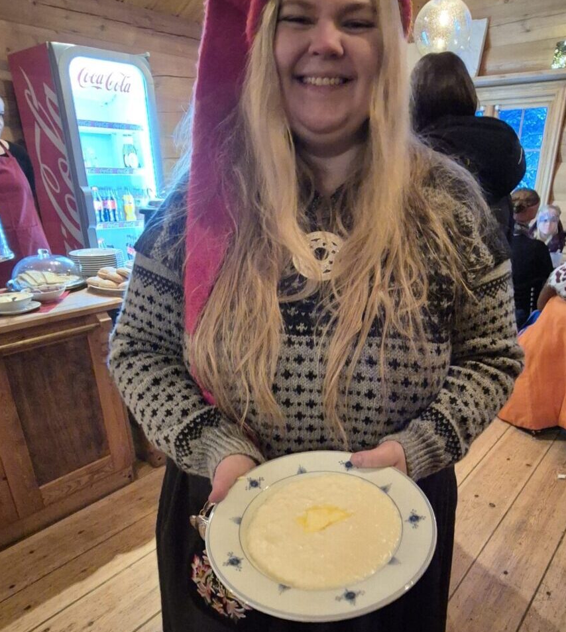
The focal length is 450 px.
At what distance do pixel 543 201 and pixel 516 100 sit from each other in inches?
35.7

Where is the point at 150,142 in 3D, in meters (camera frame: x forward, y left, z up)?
(3.58, 0.98, 1.29)

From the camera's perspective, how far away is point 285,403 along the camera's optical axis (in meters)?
0.75

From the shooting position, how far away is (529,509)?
1849 millimetres

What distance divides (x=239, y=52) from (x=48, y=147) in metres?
2.58

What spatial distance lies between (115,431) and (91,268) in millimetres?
762

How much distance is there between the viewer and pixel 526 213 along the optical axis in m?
2.93

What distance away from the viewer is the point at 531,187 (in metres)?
4.15

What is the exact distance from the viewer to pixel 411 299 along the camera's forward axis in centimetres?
72

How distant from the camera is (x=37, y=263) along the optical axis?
6.75ft

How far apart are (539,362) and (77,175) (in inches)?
116

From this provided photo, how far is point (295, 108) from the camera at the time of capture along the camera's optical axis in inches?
30.1

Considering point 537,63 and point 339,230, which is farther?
point 537,63

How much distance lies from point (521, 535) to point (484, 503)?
206 millimetres

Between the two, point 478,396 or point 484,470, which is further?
point 484,470

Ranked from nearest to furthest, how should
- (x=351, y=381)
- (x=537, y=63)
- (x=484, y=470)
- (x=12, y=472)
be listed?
(x=351, y=381), (x=12, y=472), (x=484, y=470), (x=537, y=63)

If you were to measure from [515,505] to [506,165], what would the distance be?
1414 millimetres

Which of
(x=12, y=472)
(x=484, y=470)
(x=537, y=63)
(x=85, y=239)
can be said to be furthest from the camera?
(x=537, y=63)

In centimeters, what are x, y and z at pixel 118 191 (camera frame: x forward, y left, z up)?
(350, 120, 91)

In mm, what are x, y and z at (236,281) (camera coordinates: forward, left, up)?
(753, 72, 54)

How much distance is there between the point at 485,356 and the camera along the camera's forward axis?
0.78 meters

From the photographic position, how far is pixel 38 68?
9.10ft

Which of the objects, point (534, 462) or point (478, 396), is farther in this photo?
point (534, 462)
